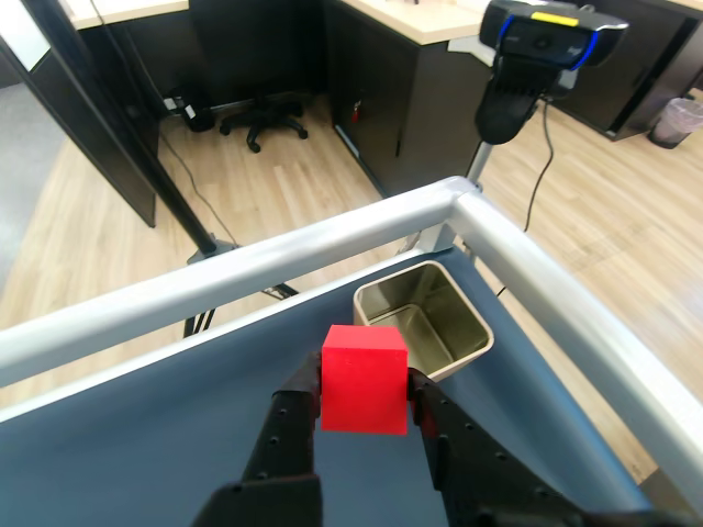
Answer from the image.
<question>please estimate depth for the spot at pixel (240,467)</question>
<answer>Roughly 23.6 cm</answer>
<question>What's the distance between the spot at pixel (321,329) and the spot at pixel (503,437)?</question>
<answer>Roughly 19.4 cm</answer>
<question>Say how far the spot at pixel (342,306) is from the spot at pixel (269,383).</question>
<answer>Roughly 10.4 cm</answer>
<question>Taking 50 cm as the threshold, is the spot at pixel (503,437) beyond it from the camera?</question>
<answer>No</answer>
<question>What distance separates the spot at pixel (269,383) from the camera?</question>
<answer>Roughly 26.6 cm</answer>
